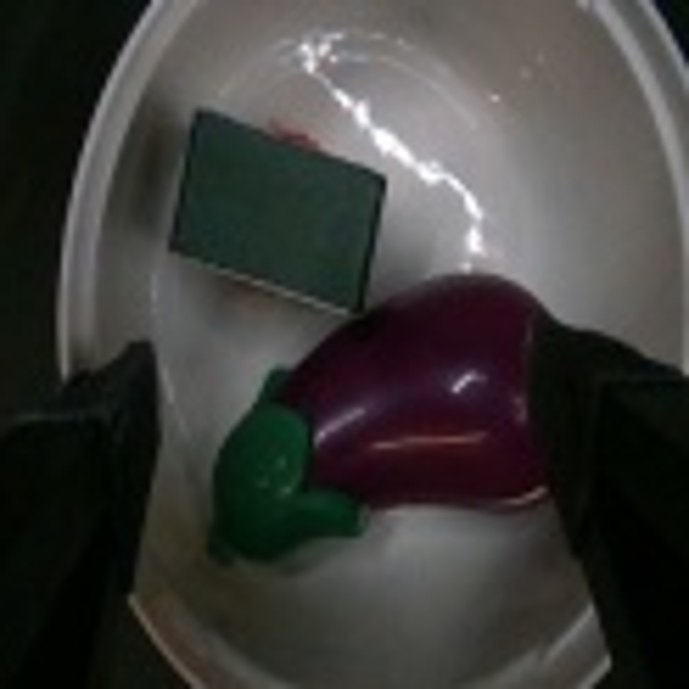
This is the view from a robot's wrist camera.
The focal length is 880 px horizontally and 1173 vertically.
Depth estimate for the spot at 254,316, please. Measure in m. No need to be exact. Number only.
0.18
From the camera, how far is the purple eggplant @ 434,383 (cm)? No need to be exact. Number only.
16
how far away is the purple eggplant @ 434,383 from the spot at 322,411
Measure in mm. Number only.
20
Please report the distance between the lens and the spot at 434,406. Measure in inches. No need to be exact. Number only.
6
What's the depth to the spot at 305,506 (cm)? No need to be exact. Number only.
15
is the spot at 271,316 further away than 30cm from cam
no
